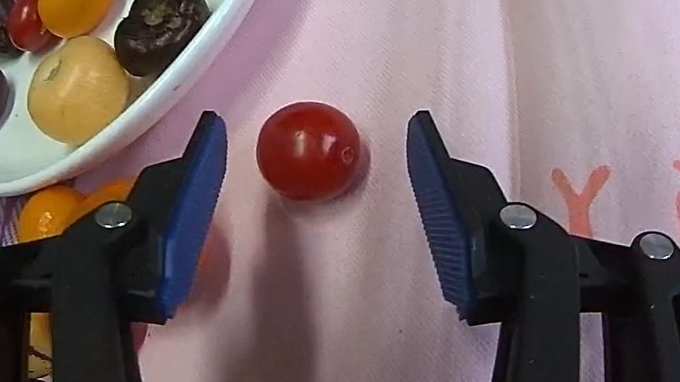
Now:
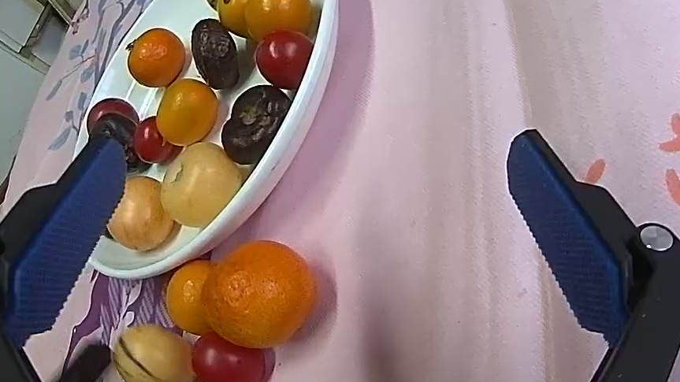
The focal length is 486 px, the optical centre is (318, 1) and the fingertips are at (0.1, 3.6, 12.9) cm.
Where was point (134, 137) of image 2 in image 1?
[9, 15]
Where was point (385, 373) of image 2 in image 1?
[298, 371]
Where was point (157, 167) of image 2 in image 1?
[29, 57]
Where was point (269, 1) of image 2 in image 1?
out of view
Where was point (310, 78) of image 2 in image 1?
out of view
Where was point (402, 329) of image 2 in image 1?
[325, 320]
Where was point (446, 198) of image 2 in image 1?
[397, 168]
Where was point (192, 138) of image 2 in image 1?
[77, 29]
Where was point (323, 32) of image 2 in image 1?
out of view
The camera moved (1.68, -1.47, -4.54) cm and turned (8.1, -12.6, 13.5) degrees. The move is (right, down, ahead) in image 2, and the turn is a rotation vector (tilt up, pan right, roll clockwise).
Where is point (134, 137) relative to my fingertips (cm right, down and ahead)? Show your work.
In image 1: (9, 15)
Lens distortion: too large to triangulate
Estimated depth ≈ 28.8 cm
Right of the camera ≈ -11.9 cm
Down from the camera ≈ 8.7 cm
Offset = (right, down, depth) − fingertips = (-11.9, 8.7, 28.8) − (0.1, 3.6, 12.9) = (-12.0, 5.1, 15.9) cm
Would closing now pinch that exact spot? no
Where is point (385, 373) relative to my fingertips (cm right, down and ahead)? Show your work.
In image 1: (298, 371)
Lens distortion: large, but it has little effect on this depth
Corrected for the turn = (298, 371) rotated by (-8.1, 12.6, -13.5) degrees = (522, 491)
Parallax in x = 522 − 385 = 137 px
Pixels from centre = 522 − 318 = 204 px
Depth = (focal length × move right − pixels from centre × move ahead) ÷ parallax = (486 × 1.68 − 204 × (-4.54)) ÷ 137 = (816.48 − (-926.16)) ÷ 137 = 1742.64 ÷ 137 = 12.7 cm
Right of the camera ≈ 2.3 cm
Down from the camera ≈ 12.5 cm
Offset = (right, down, depth) − fingertips = (2.3, 12.5, 12.7) − (0.1, 3.6, 12.9) = (2.2, 8.9, -0.2) cm
Would closing now pinch that exact spot? no
